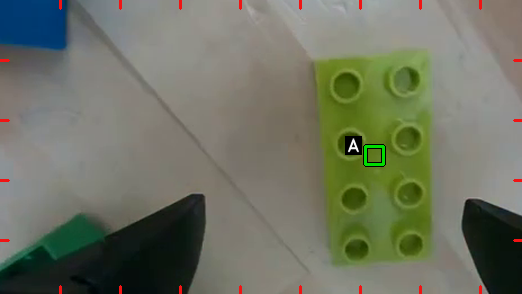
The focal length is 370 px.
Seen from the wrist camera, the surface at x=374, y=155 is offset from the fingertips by 0.4 in right.
